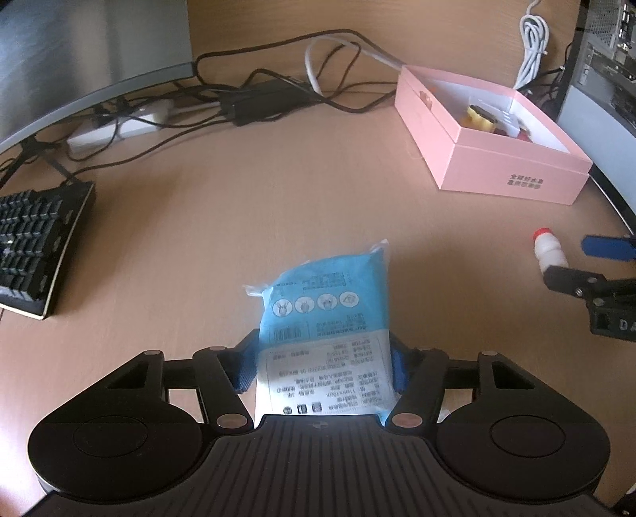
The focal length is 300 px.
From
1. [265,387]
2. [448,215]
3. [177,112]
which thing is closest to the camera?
[265,387]

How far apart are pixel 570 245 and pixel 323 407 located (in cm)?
29.2

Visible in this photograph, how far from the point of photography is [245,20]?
292 mm

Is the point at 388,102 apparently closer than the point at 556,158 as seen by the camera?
No

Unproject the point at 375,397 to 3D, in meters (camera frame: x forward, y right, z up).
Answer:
(0.112, 0.022, -0.054)

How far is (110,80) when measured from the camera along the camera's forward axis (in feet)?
0.70

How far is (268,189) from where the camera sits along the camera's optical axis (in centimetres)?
25.6

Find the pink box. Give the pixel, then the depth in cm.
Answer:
(497,159), 22.7 cm

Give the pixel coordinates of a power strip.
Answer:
(122,129)

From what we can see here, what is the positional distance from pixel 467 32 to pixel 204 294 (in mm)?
495

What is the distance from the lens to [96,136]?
1.030ft

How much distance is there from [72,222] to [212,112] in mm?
248

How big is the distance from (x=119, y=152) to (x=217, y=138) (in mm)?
149

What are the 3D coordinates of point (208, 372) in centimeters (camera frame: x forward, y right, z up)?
(8.4, -3.5, -3.4)

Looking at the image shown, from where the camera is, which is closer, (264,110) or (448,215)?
(448,215)

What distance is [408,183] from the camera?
26.5 cm

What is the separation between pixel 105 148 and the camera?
31.8 centimetres

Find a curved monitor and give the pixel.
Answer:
(79,56)

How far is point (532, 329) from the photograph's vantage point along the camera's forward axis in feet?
0.58

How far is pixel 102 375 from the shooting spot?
150 millimetres

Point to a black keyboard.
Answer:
(35,247)
